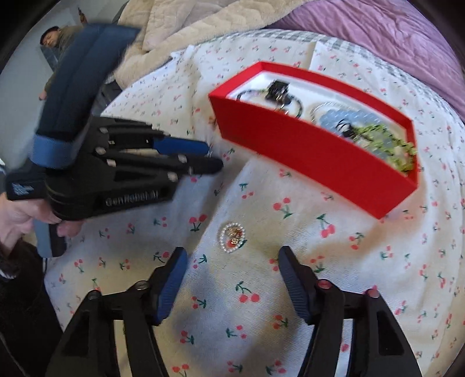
Query: Which side of the frame, left or right, holds the red box at pixel (351, 172)?
Result: right
Query: Does the red box at pixel (351, 172) appear somewhere other than right of the photo's centre?
Result: no
